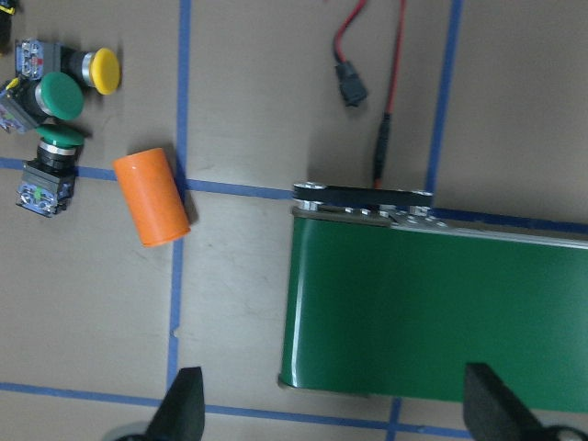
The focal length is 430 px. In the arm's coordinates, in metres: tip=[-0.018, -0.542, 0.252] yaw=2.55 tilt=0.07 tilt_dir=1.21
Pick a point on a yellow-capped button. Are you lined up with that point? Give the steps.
Yellow-capped button: at (105, 68)
Spot straight below the gripper: (309, 251)
Error right in the image ≈ -0.171 m
Error up in the image ≈ 0.155 m
Image right, in the arm's axes = (cos(yaw), sin(yaw)) = (cos(2.55), sin(2.55)) = (-0.830, 0.558)
Image up, in the arm's axes = (-sin(yaw), cos(yaw)) = (-0.558, -0.830)
Move = error right × image right + error up × image up = -0.171 × (-0.830, 0.558) + 0.155 × (-0.558, -0.830) = (0.055, -0.224) m
New position = tip + move = (-0.018, -0.542) + (0.055, -0.224) = (0.037, -0.766) m
Distance to move = √(0.055² + (-0.224)²) = 0.231 m
Lined up (within 0.02 m)? 0.231 ≥ 0.02, so no
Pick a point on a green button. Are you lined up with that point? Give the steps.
Green button: at (62, 96)
Spot straight below the gripper: (309, 251)
Error right in the image ≈ -0.201 m
Error up in the image ≈ 0.130 m
Image right, in the arm's axes = (cos(yaw), sin(yaw)) = (cos(2.55), sin(2.55)) = (-0.830, 0.558)
Image up, in the arm's axes = (-sin(yaw), cos(yaw)) = (-0.558, -0.830)
Move = error right × image right + error up × image up = -0.201 × (-0.830, 0.558) + 0.130 × (-0.558, -0.830) = (0.094, -0.220) m
New position = tip + move = (-0.018, -0.542) + (0.094, -0.220) = (0.076, -0.762) m
Distance to move = √(0.094² + (-0.220)²) = 0.239 m
Lined up (within 0.02 m)? 0.239 ≥ 0.02, so no
